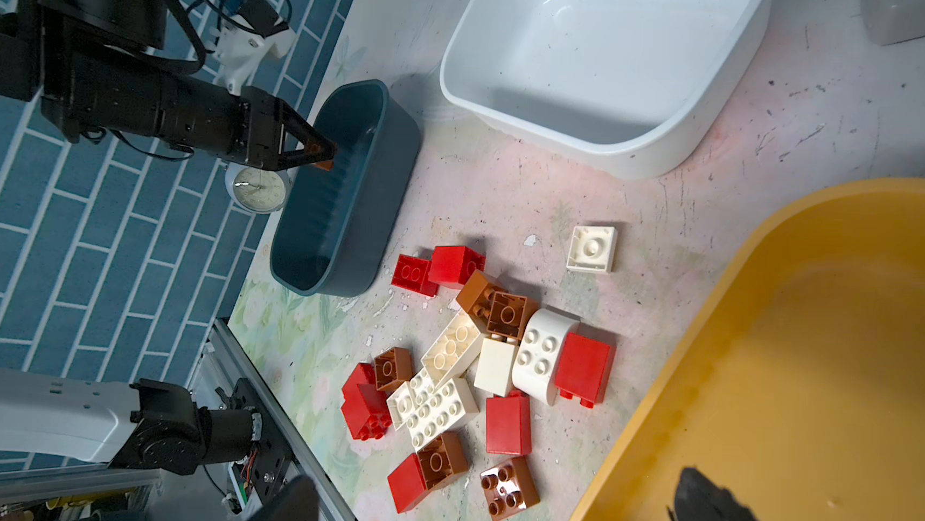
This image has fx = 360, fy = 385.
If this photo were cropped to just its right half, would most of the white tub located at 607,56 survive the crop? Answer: yes
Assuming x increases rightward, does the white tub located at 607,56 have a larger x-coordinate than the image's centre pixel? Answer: yes
